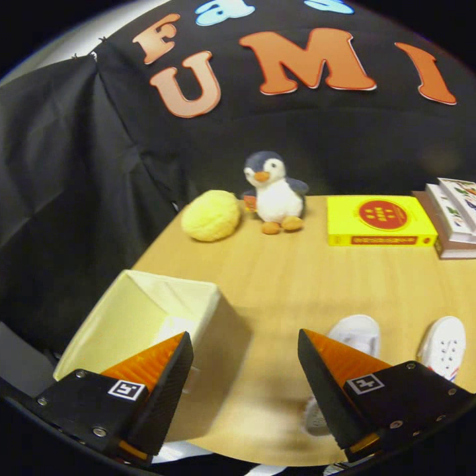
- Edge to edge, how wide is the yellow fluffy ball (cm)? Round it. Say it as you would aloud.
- fifteen centimetres
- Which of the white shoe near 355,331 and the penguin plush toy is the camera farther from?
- the penguin plush toy
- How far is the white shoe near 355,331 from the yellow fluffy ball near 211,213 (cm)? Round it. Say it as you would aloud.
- forty-three centimetres
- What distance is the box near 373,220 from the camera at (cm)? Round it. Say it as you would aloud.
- forty-three centimetres
